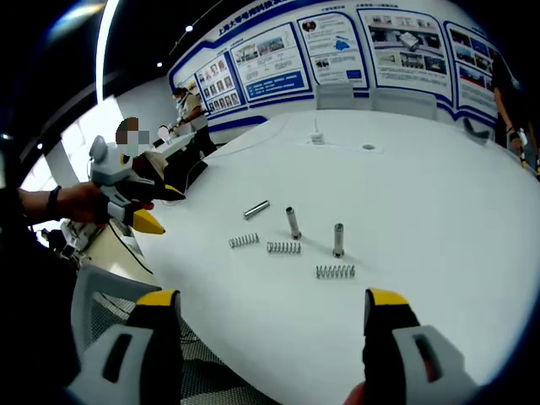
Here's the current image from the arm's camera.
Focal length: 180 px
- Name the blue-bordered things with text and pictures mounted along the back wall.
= Display boards.
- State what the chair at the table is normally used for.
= Sitting on.
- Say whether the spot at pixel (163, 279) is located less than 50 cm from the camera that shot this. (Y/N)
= Y
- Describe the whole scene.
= A white table holds a few small metal parts, with a gripper's yellow-tipped fingers at the bottom of the view and another yellow-tipped gripper at the left. Behind the table are chairs and a wall of blue-and-white display boards with text and pictures. A few people are around the room, which has a dark ceiling and bright lighting on the left.
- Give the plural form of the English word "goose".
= The plural of "goose" is "geese".
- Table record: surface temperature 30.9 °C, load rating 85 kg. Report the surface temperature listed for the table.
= The table's listed surface temperature is 30.9 °C.
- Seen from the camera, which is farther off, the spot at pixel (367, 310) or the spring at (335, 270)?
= spring at (335, 270)
